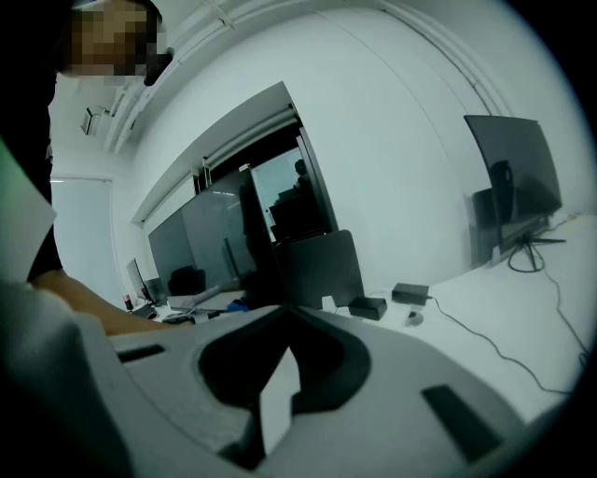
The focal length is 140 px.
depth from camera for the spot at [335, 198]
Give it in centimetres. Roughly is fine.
46
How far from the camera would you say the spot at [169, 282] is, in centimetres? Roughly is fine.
45
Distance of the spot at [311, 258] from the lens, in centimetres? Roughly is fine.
43
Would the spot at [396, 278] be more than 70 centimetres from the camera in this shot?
No
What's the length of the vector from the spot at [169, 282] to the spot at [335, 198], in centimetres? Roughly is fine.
72
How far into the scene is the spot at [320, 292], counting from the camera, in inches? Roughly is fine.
17
